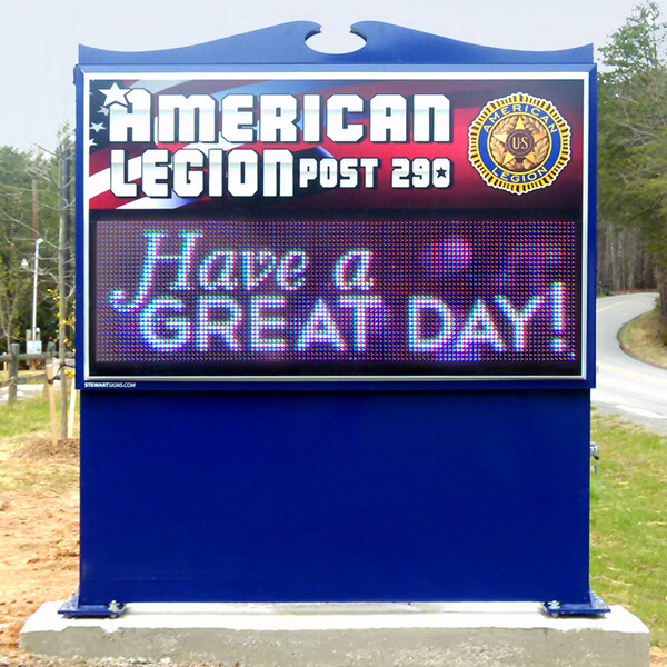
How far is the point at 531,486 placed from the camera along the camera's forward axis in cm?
512

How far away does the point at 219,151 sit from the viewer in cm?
501

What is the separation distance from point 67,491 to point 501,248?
703 centimetres

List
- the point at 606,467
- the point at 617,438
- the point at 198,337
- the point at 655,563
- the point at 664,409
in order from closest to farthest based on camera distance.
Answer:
the point at 198,337, the point at 655,563, the point at 606,467, the point at 617,438, the point at 664,409

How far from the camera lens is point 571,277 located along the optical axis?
16.5ft

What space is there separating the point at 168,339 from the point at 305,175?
45.9 inches

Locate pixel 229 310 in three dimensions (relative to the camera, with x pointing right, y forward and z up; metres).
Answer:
(-0.56, 4.93, 0.12)

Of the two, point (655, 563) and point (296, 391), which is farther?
point (655, 563)

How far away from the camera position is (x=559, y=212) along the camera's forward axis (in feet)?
16.5

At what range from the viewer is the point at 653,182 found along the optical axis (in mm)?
37469

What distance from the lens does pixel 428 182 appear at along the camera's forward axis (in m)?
5.00

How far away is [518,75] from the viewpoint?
5.05 m

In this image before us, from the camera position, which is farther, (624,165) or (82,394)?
(624,165)

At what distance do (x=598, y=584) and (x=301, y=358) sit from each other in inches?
141

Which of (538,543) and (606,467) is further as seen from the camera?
(606,467)

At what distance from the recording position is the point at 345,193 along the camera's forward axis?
4988 millimetres

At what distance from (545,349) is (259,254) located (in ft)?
5.41

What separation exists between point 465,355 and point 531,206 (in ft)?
2.95

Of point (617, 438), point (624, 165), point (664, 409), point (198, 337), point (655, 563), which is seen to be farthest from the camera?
point (624, 165)

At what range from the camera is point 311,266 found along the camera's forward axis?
16.3 ft

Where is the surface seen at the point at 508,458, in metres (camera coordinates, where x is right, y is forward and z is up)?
(0.98, 5.12, -0.70)

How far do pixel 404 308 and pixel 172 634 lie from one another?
2.15 meters

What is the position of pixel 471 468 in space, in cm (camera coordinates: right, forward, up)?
(77, 512, -75)
